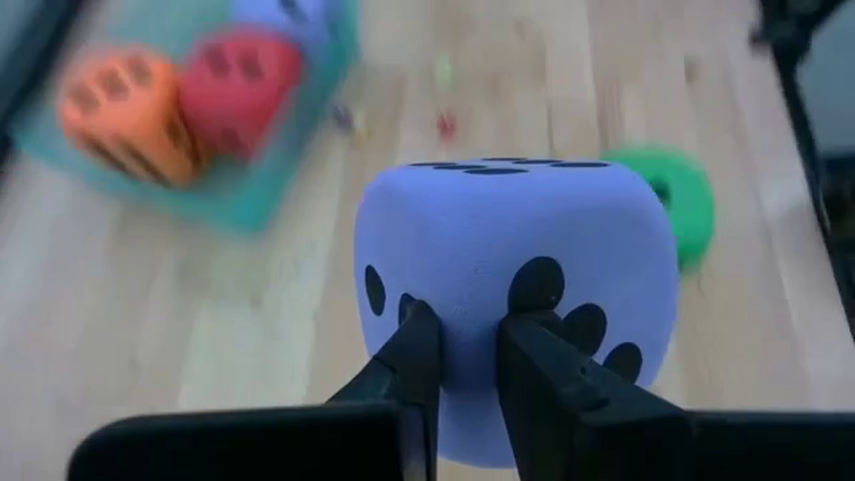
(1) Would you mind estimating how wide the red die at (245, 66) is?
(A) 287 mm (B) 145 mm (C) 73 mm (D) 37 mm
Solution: C
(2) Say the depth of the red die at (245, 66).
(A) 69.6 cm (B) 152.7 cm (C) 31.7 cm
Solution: C
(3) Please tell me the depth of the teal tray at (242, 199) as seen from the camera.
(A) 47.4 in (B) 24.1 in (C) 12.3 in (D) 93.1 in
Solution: C
